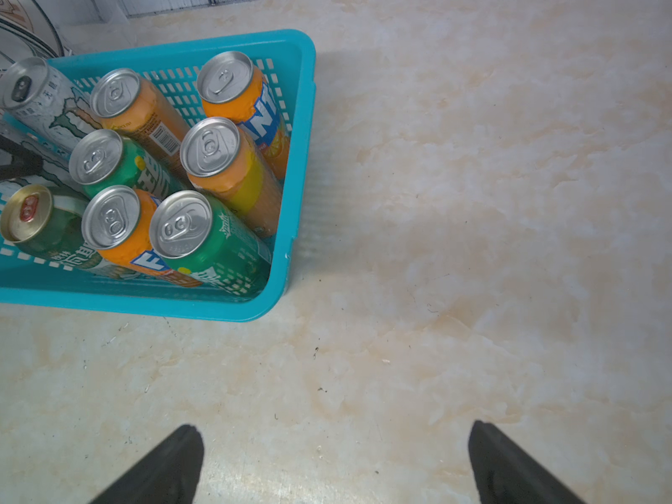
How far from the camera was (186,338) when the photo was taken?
317 mm

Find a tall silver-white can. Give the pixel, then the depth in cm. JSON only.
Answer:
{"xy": [22, 83], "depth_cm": 25.9}

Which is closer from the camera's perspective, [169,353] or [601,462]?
[601,462]

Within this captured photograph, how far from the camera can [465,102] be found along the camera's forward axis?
0.340 meters

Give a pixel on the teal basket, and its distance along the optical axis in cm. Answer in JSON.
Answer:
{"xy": [114, 300], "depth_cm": 22.7}

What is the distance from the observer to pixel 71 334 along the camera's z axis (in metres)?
0.348

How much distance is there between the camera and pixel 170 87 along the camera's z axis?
13.46 inches

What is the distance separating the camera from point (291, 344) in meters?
0.293

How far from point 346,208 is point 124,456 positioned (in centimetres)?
34.8

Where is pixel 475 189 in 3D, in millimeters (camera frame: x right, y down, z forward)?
(150, -62, 307)

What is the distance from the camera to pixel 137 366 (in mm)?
319

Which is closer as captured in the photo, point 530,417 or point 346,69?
point 530,417

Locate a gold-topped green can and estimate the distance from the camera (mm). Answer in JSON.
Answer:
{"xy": [27, 211], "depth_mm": 256}

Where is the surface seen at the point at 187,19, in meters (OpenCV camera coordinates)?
(-0.247, -0.359, 0.488)

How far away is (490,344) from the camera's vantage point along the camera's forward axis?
26.0 cm

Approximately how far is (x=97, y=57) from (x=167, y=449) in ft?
1.400

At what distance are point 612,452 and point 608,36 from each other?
0.405 meters

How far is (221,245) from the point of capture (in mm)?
224

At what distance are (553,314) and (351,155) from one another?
0.260 meters

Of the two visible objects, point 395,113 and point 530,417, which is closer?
point 530,417
